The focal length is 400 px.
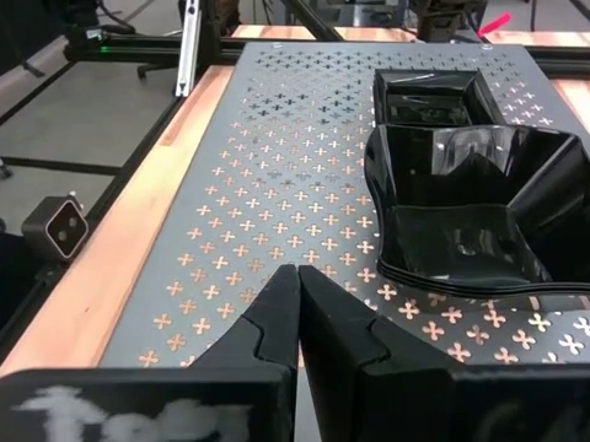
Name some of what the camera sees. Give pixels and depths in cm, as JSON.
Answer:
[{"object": "wavy plate", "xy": [491, 210], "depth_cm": 18.9}]

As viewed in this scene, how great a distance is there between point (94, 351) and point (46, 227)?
0.381 feet

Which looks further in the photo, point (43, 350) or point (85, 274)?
point (85, 274)

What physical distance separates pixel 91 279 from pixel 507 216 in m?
0.334

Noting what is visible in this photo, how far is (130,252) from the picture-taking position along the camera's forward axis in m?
0.378

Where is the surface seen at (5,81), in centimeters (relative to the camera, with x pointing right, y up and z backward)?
(-196.7, 94.8, -255.3)

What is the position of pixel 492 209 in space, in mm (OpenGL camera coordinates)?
(90, 5, -190)

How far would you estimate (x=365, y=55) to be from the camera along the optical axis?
1.053 ft

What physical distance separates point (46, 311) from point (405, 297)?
0.312m

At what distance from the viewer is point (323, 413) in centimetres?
8.1

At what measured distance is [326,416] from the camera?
3.14 inches

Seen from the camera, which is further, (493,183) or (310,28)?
(310,28)

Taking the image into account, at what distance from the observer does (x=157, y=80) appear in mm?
2496

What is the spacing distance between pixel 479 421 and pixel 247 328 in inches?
1.64

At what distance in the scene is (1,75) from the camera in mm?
2535

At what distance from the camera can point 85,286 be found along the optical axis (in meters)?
0.349

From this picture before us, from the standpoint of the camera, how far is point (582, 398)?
36 millimetres

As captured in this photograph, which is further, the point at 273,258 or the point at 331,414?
the point at 273,258
